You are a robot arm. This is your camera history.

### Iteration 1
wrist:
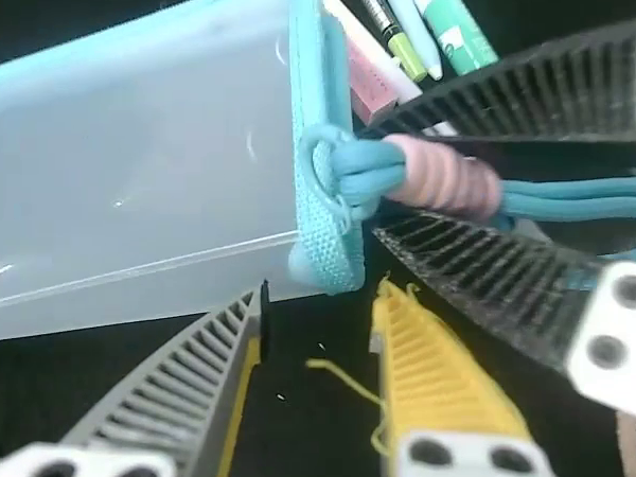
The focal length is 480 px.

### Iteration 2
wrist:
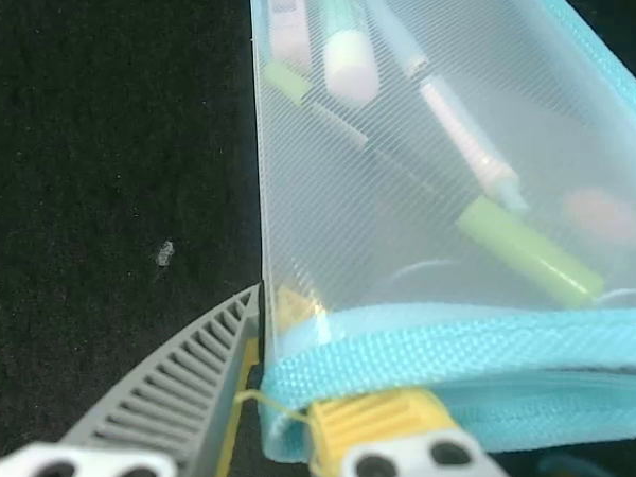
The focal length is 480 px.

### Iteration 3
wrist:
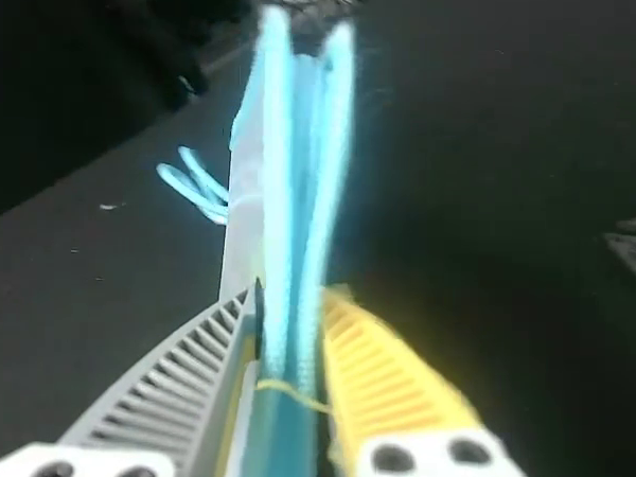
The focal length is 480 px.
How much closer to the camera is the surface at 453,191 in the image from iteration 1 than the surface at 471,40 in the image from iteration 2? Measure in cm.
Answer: 8.7
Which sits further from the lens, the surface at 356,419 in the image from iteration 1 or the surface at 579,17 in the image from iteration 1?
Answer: surface at 579,17 in the image from iteration 1
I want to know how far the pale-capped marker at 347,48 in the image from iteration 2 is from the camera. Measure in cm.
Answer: 19.8
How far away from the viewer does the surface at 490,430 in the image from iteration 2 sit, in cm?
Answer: 11.2
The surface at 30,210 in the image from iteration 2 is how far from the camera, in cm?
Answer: 24.3
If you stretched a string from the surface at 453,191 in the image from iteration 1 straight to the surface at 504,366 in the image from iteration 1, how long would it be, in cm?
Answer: 12.9
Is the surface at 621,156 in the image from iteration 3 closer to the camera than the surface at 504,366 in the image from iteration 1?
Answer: No.
